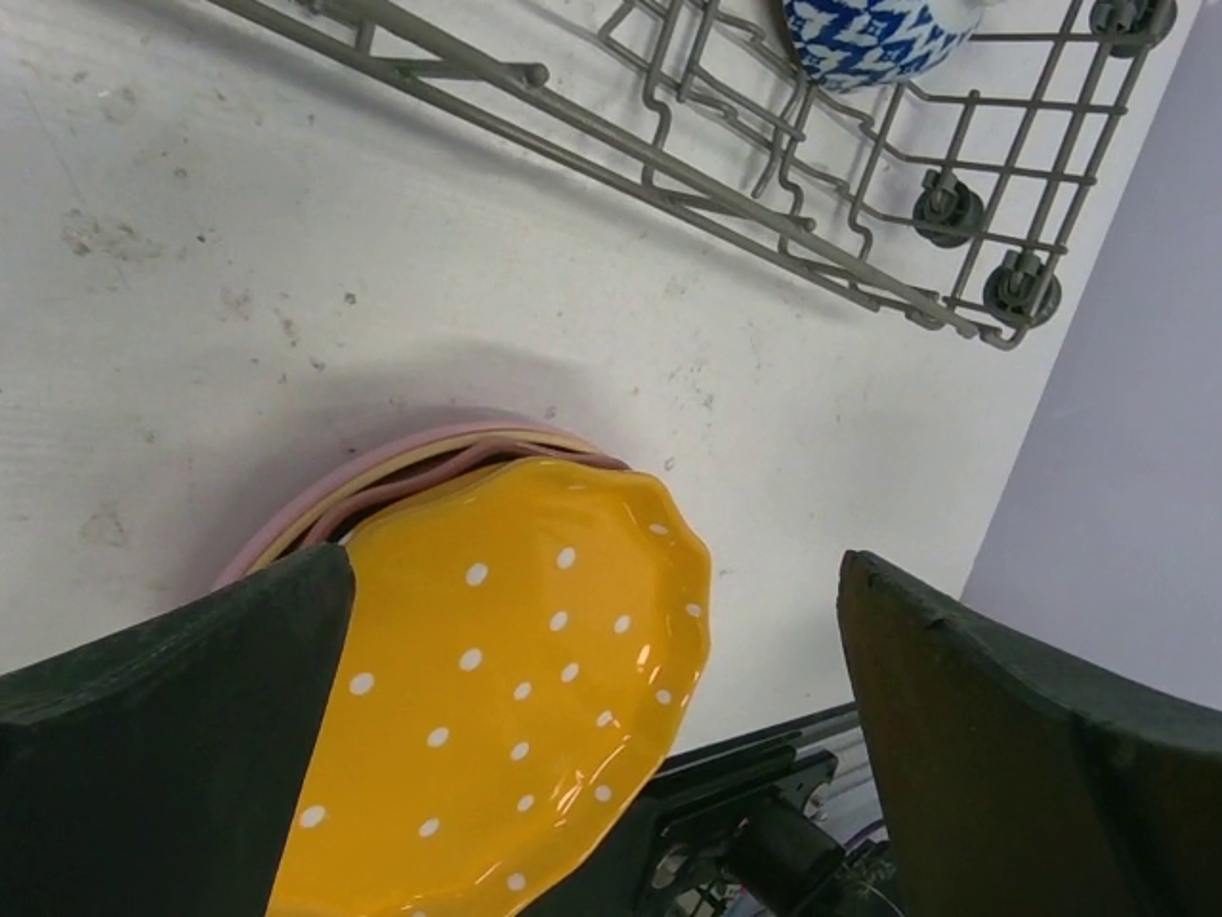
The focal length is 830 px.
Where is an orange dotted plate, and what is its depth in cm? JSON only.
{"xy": [526, 650], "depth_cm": 29.1}
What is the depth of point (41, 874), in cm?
7.1
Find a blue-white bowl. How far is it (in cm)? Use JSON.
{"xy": [869, 42], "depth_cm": 30.9}
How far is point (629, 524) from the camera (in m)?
0.296
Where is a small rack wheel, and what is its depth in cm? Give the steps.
Pixel: (948, 211)
Endpoints: (916, 200), (983, 224)
Apparent span = √((983 - 916)² + (224 - 200)²) = 71 px
Actual span ≈ 3.3 cm
Distance = focal length × actual span / apparent span = 830 × 3.3 / 71 = 38.6 cm
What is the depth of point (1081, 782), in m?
0.070
